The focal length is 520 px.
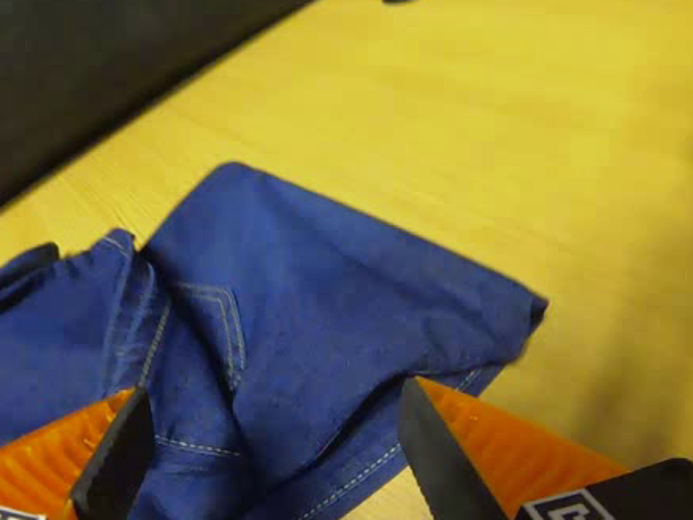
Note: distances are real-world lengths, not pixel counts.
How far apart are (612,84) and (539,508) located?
14.78 inches

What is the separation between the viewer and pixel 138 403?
133 mm

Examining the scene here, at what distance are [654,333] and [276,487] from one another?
192mm

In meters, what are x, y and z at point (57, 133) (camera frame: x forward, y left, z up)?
(0.418, 0.277, 0.133)

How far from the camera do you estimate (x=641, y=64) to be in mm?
347

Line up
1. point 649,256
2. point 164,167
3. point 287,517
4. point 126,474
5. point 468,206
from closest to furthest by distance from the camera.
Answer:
point 126,474
point 287,517
point 649,256
point 468,206
point 164,167

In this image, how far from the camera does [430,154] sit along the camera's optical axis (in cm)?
34.6

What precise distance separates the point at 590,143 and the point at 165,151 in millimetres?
355

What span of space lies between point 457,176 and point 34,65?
0.371 meters

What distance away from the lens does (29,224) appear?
0.414 m

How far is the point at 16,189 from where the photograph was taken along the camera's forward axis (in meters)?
0.429

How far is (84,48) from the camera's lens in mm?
374

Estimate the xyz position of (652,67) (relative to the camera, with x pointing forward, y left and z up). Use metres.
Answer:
(0.341, -0.265, 0.166)

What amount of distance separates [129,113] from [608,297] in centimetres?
45.9

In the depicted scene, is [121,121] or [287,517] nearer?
[287,517]

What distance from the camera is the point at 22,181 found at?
1.398 ft

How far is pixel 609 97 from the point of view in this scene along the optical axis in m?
0.333

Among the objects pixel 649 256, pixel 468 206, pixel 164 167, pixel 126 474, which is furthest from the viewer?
pixel 164 167

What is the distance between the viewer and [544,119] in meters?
0.337

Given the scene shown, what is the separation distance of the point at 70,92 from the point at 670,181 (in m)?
0.495

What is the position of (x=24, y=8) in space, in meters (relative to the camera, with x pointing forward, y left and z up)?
(0.309, 0.264, 0.232)

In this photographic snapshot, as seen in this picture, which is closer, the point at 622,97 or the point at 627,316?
the point at 627,316
